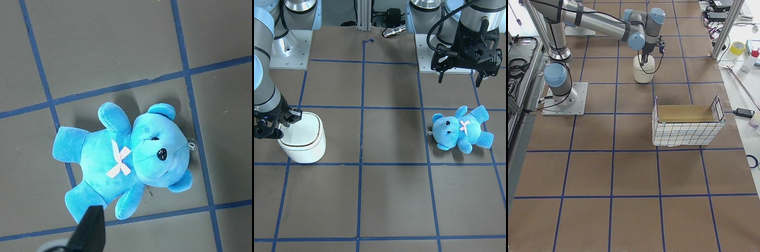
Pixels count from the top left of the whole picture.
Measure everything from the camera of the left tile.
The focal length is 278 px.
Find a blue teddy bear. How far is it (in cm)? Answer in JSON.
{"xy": [128, 159], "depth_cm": 41.7}
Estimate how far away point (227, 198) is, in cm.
47.2
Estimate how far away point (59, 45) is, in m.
0.460
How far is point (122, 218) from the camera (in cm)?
42.0
